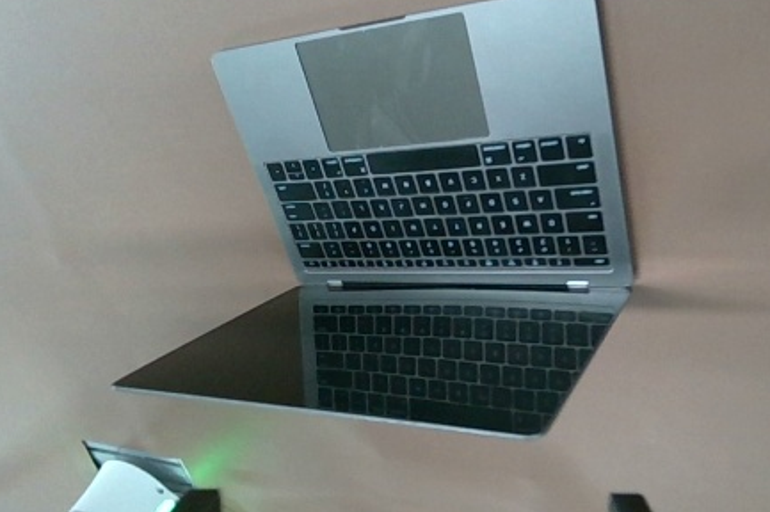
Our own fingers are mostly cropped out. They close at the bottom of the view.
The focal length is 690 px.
[request] Is the gripper going to be short of the laptop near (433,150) even after moving 0.2 meters in the direction it points?
(A) No (B) Yes
[reply] B
[request] Before grasping, in my camera's picture, do I need to go up or down to point straight at the laptop?
(A) up (B) down
[reply] A
